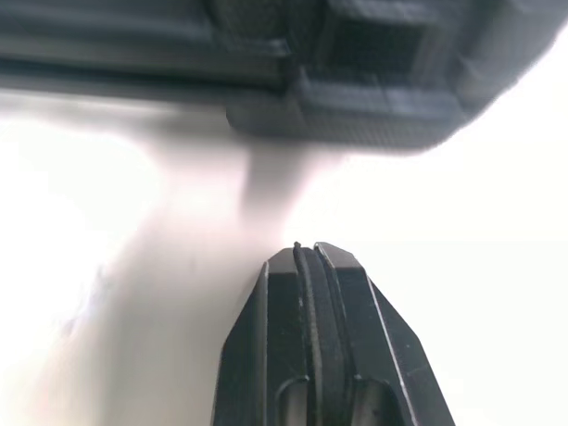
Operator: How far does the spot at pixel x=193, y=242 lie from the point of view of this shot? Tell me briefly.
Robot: The distance between the lens and the spot at pixel x=193, y=242 is 3.9 in.
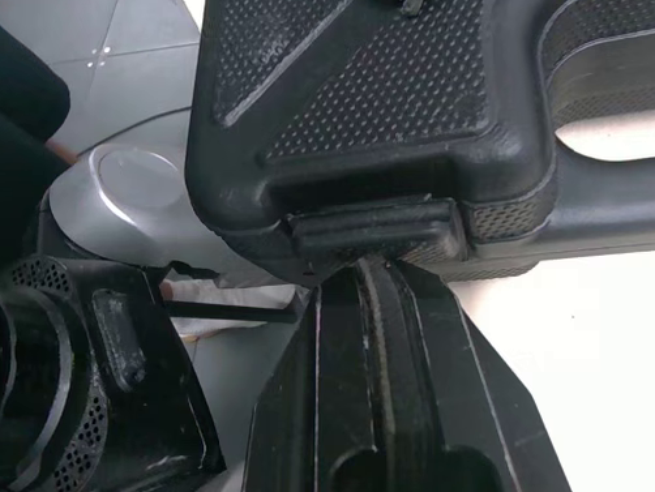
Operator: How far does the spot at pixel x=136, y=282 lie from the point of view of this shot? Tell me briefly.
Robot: The distance between the lens and the spot at pixel x=136, y=282 is 11.8 in.
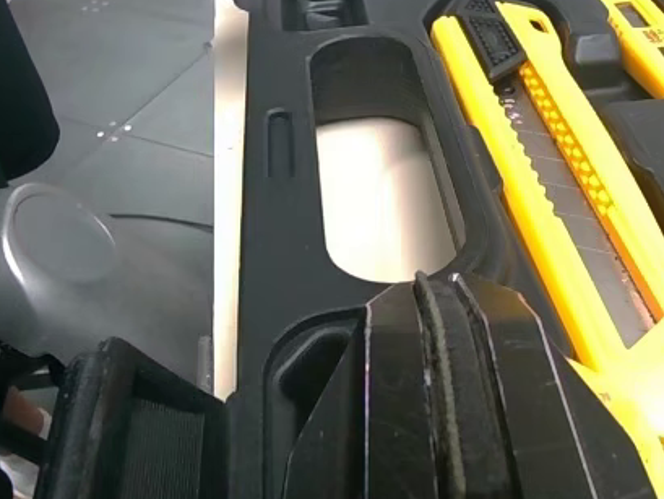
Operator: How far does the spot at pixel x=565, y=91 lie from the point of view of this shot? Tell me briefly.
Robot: The distance between the lens and the spot at pixel x=565, y=91 is 5.6 in.
